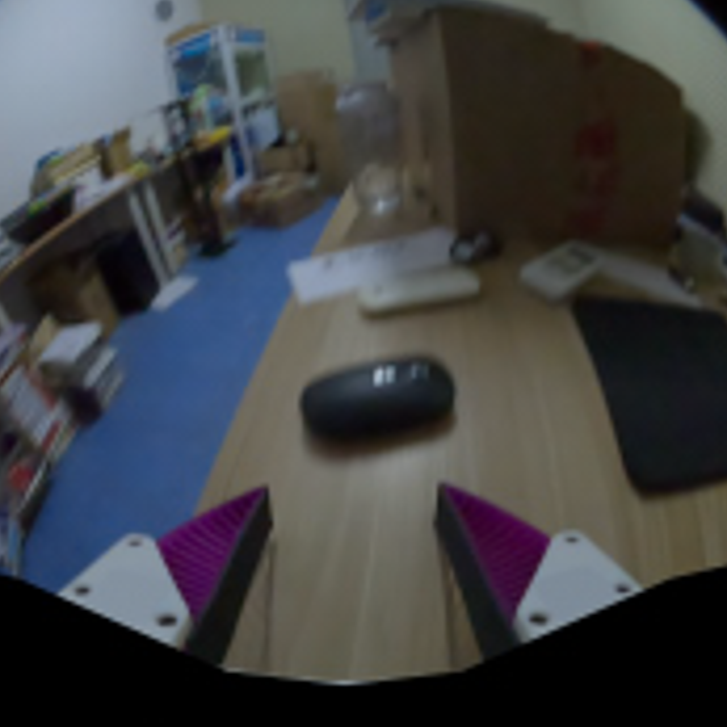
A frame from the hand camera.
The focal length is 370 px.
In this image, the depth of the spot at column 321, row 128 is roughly 260.4 cm.
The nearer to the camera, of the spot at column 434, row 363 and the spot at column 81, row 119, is the spot at column 434, row 363.
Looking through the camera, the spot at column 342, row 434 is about 23.5 cm away.
